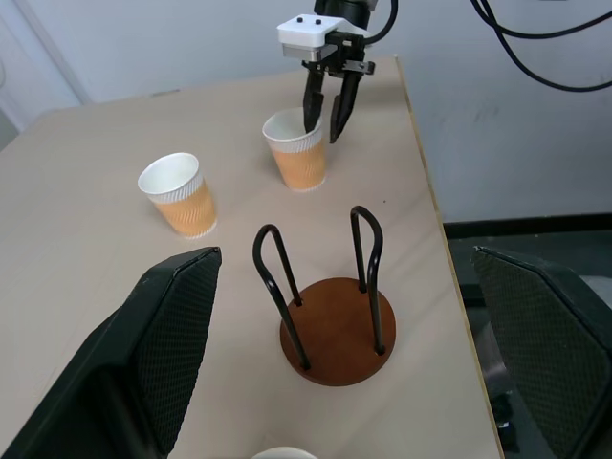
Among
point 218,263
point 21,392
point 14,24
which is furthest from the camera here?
point 14,24

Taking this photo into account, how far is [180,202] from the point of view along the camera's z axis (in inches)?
16.14

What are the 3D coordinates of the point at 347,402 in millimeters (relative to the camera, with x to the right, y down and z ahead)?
(33, 136, 297)

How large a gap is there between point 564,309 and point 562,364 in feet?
0.033

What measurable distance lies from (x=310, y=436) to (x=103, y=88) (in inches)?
35.62

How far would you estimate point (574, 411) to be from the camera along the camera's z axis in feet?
0.213

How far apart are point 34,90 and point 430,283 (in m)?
1.023

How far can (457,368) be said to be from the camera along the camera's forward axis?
29.7 centimetres

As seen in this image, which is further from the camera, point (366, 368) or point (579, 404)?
point (366, 368)

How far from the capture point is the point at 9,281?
468mm

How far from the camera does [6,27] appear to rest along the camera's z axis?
2.607 feet

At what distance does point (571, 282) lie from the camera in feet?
0.239

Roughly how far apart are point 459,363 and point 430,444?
6.6 centimetres

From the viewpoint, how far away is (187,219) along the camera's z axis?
1.415 ft

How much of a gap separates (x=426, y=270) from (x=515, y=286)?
0.952 ft

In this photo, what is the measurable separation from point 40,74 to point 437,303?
1.003 metres

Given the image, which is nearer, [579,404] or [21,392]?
[579,404]

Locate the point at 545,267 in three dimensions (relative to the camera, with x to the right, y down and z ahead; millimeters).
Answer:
(50, 8, 78)

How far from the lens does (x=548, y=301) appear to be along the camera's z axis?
0.235 ft

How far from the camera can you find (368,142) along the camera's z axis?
0.507m

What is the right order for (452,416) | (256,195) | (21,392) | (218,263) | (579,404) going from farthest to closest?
1. (256,195)
2. (21,392)
3. (452,416)
4. (218,263)
5. (579,404)

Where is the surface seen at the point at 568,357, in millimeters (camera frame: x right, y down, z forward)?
(47, 23, 66)

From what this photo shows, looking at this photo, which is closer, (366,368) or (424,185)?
(366,368)
